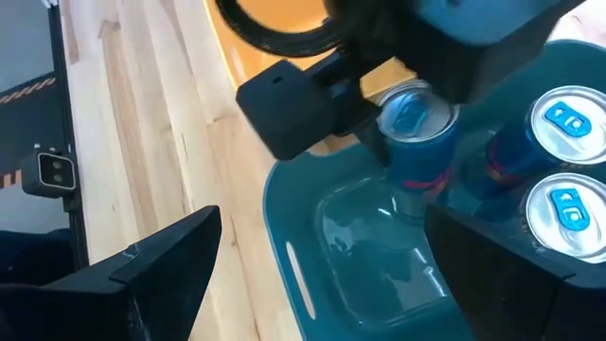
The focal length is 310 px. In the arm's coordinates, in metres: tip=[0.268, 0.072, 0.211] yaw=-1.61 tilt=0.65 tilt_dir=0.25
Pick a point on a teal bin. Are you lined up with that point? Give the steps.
Teal bin: pixel (312, 227)
Going straight down, the gripper lands at: (356, 239)
Error right in the image: about -0.044 m
Error up in the image: about 0.013 m
Image right, in the arm's axes = (cos(yaw), sin(yaw)) = (cos(-1.61), sin(-1.61)) = (-0.039, -0.999)
Image up, in the arm's axes = (-sin(yaw), cos(yaw)) = (0.999, -0.039)
Move = error right * image right + error up * image up = -0.044 * (-0.039, -0.999) + 0.013 * (0.999, -0.039) = (0.015, 0.043) m
New position = tip + move = (0.268, 0.072) + (0.015, 0.043) = (0.283, 0.115) m
Distance to move = sqrt(0.015^2 + 0.043^2) = 0.046 m
Lined up (within 0.02 m)? 0.046 >= 0.02, so no
